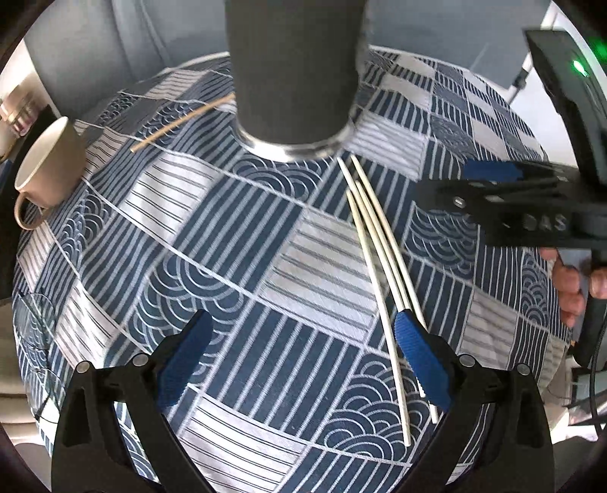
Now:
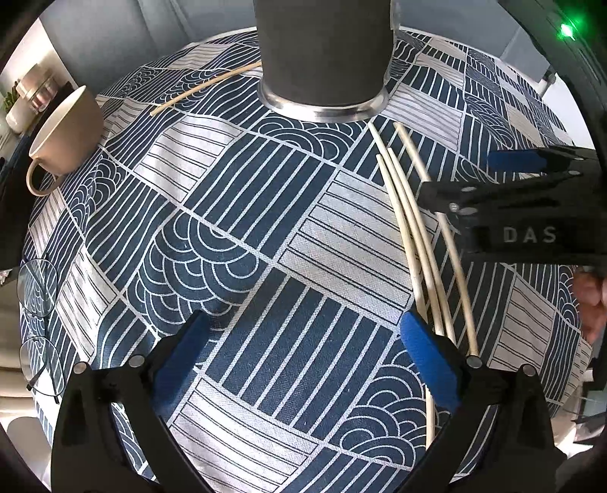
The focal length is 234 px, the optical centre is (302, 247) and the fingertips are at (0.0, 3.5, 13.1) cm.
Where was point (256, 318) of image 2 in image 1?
[243, 344]
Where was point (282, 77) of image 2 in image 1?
[255, 116]
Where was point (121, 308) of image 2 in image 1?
[123, 340]
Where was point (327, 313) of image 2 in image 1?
[303, 337]
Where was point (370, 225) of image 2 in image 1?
[337, 259]
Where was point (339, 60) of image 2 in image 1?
[308, 99]
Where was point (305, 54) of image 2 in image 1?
[276, 93]
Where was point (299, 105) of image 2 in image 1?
[271, 144]
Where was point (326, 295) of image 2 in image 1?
[302, 322]
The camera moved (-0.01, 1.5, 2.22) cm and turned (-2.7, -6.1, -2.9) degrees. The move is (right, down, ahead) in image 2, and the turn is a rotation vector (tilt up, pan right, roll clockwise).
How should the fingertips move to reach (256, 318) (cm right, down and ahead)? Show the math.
Same point in image 1: (243, 344)
Lens distortion: too large to triangulate
Depth by eye ≈ 11.6 cm
Right of the camera ≈ -2.4 cm
Down from the camera ≈ 3.7 cm
Offset = (right, down, depth) − fingertips = (-2.4, 3.7, 11.6) − (0.0, 3.5, 13.1) = (-2.4, 0.2, -1.5) cm
Between the fingers? maybe
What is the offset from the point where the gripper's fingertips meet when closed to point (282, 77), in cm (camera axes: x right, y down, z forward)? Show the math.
Same point in image 1: (255, 116)
Lens distortion: too large to triangulate
Depth by eye ≈ 13.9 cm
Right of the camera ≈ -1.5 cm
Down from the camera ≈ -12.5 cm
Offset = (right, down, depth) − fingertips = (-1.5, -12.5, 13.9) − (0.0, 3.5, 13.1) = (-1.5, -16.0, 0.8) cm
Between the fingers? no
